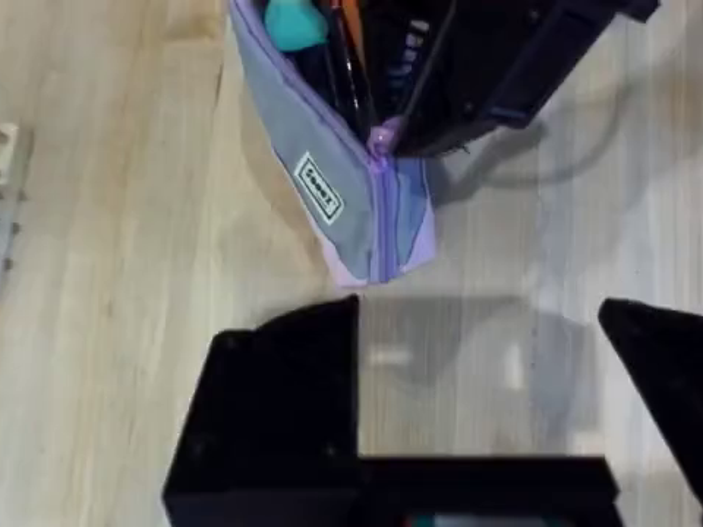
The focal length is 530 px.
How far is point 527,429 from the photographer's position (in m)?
0.331

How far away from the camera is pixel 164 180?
1.242 feet

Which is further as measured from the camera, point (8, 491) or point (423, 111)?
point (8, 491)

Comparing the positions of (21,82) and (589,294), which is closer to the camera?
(589,294)

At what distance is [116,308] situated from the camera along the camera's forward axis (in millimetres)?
367

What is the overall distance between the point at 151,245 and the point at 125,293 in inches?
1.47

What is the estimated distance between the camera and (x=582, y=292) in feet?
1.119

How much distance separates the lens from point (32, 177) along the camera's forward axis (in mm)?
388

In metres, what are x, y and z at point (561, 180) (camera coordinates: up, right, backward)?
(0.055, 0.140, -0.353)

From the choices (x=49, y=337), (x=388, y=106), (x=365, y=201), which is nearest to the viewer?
(x=388, y=106)

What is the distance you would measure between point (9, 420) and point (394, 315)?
0.268 m

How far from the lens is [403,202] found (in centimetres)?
28.9

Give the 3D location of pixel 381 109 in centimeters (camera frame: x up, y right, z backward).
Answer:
(7.1, 1.4, -24.6)

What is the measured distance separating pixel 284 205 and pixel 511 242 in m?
0.155

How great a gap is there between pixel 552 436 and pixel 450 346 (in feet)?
0.273

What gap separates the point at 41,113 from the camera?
1.299 ft

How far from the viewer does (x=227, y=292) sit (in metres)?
0.362

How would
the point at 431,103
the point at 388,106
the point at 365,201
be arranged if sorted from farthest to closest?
the point at 365,201, the point at 388,106, the point at 431,103

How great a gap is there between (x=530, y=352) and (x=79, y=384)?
0.980 ft

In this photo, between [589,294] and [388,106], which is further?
[589,294]

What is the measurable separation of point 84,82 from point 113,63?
1.01 inches

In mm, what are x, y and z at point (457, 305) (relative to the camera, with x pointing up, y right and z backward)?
(-27, 69, -347)

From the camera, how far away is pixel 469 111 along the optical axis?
186 mm
